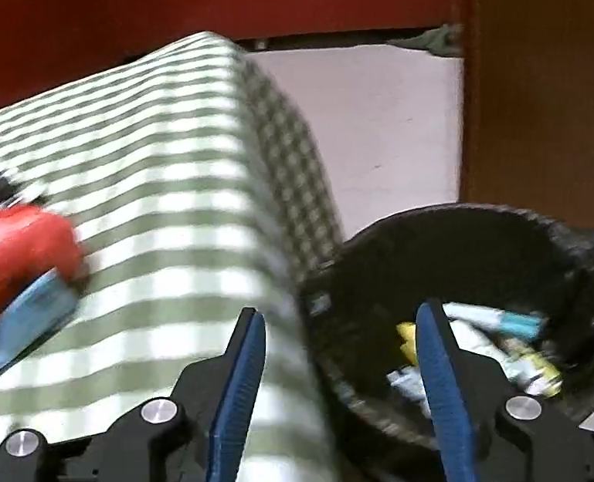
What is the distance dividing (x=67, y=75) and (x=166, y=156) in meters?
1.71

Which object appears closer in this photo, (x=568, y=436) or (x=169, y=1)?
(x=568, y=436)

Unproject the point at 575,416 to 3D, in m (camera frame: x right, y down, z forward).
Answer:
(0.152, 0.101, 0.218)

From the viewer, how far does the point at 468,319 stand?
14.23 inches

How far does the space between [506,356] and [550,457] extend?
0.979 ft

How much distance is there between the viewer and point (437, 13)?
1585 mm

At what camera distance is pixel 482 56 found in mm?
635

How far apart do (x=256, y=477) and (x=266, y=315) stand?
0.07 metres

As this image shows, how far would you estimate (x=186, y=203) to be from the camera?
0.769 feet

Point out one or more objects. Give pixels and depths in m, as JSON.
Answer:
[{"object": "red wrapper", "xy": [16, 255], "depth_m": 0.177}]

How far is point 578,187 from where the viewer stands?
2.464ft

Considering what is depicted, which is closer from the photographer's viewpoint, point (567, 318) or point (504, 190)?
point (567, 318)

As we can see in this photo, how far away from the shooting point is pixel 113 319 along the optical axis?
0.18 metres

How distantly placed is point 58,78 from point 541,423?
75.50 inches

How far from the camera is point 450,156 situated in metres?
1.15

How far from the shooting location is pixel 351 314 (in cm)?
36.0

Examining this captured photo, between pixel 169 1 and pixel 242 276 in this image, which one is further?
pixel 169 1

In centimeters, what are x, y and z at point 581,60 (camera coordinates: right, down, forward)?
(42.6, -26.8, 58.5)
